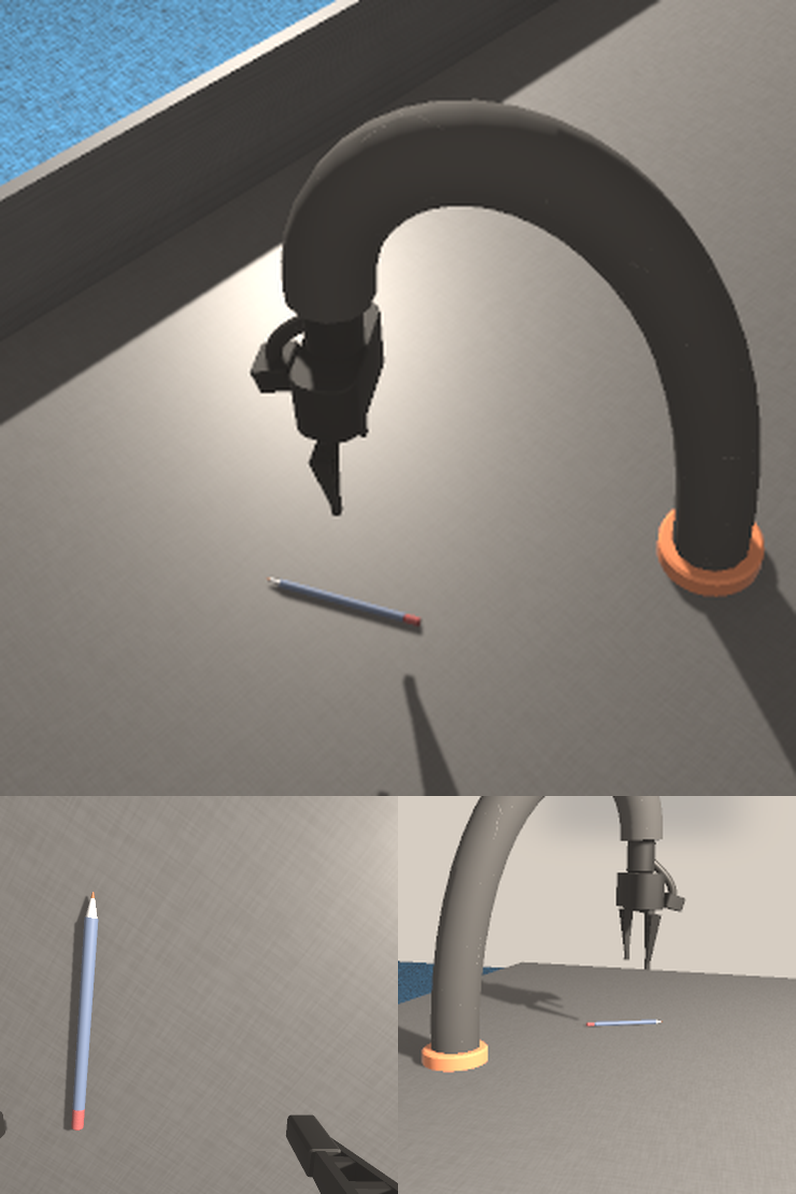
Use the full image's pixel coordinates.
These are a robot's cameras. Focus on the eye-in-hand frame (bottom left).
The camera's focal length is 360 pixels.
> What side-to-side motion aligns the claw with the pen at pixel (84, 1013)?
left 47 millimeters
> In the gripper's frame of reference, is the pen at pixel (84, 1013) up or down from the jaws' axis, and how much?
up 9 millimeters
